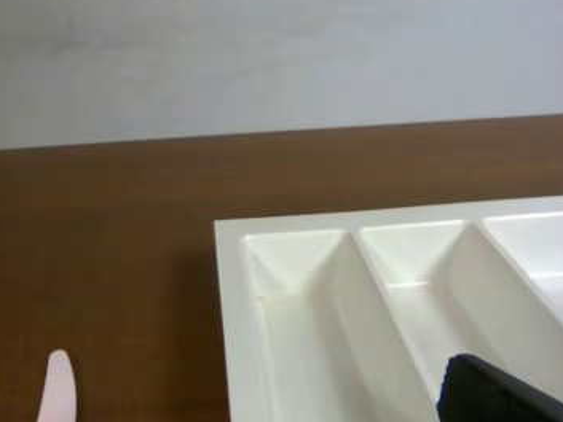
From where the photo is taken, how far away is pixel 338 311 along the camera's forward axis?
14.17 inches

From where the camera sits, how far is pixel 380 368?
30.8cm

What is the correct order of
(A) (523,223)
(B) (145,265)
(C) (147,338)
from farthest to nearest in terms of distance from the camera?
(B) (145,265), (A) (523,223), (C) (147,338)

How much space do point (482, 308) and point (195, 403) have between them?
19.0cm

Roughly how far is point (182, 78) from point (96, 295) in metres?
0.30

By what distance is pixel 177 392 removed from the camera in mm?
299

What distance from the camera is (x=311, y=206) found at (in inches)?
18.83

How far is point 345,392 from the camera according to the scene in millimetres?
308

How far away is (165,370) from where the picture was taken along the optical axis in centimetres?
31.2

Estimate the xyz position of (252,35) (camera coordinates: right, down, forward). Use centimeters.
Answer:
(-3.3, -19.1, 56.2)

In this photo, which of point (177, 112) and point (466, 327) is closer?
point (466, 327)

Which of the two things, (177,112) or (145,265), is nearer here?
(145,265)

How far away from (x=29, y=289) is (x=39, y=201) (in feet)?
0.46

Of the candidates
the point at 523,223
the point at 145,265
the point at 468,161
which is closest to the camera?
the point at 523,223

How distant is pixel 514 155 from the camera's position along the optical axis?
568mm

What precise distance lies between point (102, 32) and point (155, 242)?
261mm

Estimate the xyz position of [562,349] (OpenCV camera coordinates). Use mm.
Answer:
(139, 70, 285)

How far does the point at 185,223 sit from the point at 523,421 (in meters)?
0.39

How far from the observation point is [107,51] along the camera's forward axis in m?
0.55

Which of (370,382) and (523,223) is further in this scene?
(523,223)

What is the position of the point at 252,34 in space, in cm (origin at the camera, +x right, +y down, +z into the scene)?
(-3.3, -19.2, 56.1)

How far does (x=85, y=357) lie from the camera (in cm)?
31.7

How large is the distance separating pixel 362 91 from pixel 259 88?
12.0 centimetres
